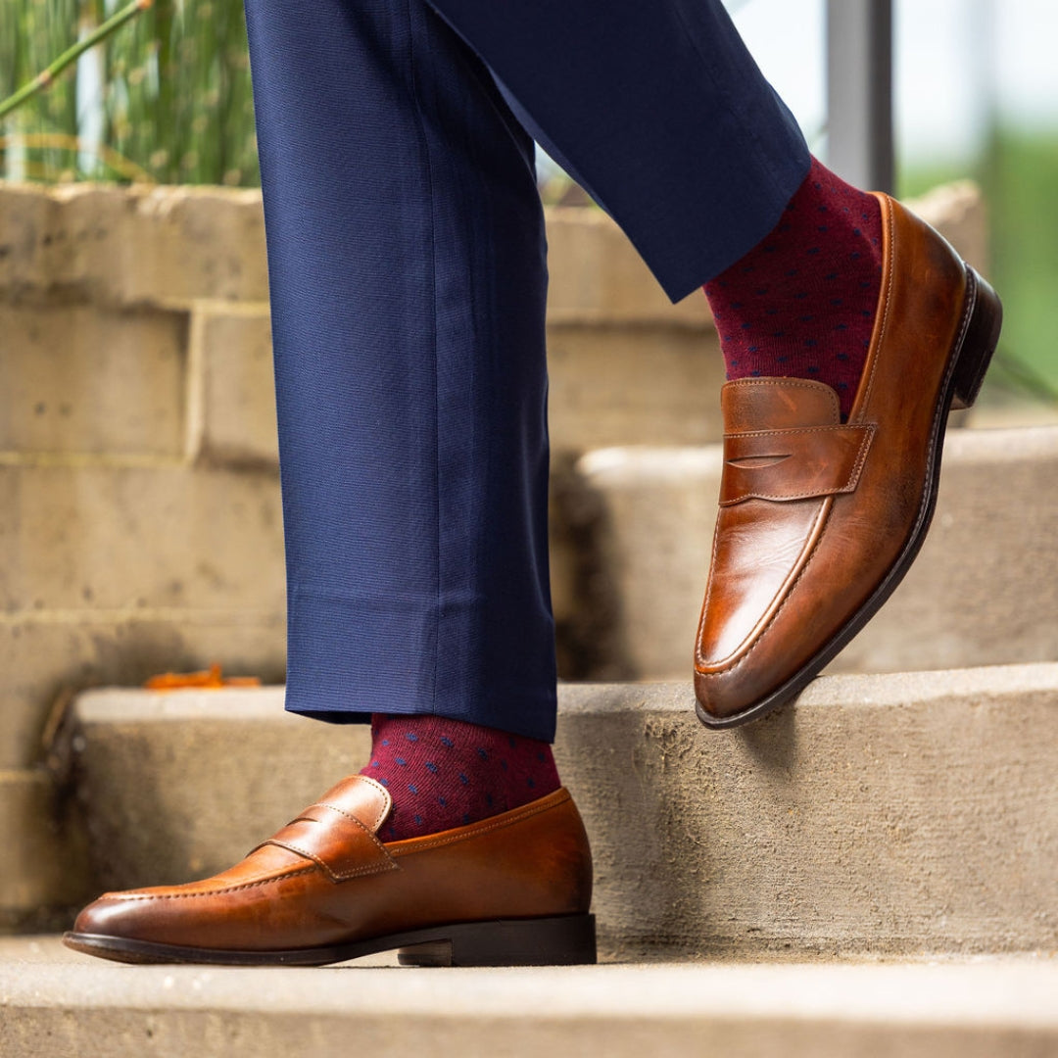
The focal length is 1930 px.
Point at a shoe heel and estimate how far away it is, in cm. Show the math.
Position in the image: (509, 942)
Edges: (397, 953), (594, 937)
Apparent span = √((594 - 397)² + (953 - 937)²) = 198 px
Real span ≈ 11.1 cm
Depth = focal length · real span / apparent span = 1930 · 11.1 / 198 = 108.2 cm
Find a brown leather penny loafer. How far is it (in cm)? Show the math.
Position in the image: (838, 483)
Edges: (711, 724), (952, 250)
Apparent span = √((952 - 711)² + (724 - 250)²) = 532 px
Real span ≈ 29.5 cm
Depth = focal length · real span / apparent span = 1930 · 29.5 / 532 = 107.0 cm
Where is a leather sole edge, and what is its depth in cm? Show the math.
Position in the image: (409, 948)
Edges: (71, 948), (592, 939)
Apparent span = √((592 - 71)² + (948 - 939)²) = 521 px
Real span ≈ 28.9 cm
Depth = focal length · real span / apparent span = 1930 · 28.9 / 521 = 107.1 cm
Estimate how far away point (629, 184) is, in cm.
100.7
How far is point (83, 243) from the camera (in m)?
1.547
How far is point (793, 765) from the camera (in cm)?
106.8
